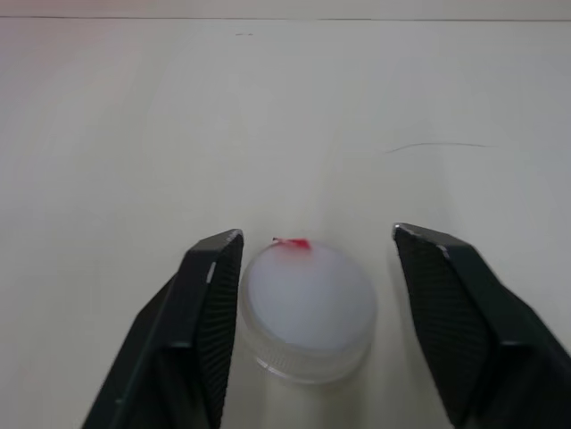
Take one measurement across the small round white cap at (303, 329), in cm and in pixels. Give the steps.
Real size ~ 3.8 cm
Edges: (295, 381), (318, 242)
Size in pixels = sqrt((318 - 295)**2 + (381 - 242)**2) = 141 px
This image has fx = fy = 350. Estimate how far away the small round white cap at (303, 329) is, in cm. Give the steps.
Distance = focal length * real size / size in pixels = 350 * 3.8 / 141 = 9.4 cm
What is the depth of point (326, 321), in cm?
8.7
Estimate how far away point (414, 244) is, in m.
0.089
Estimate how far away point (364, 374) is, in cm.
9.1
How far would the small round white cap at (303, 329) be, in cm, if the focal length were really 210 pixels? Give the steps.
Distance = focal length * real size / size in pixels = 210 * 3.8 / 141 = 5.7 cm
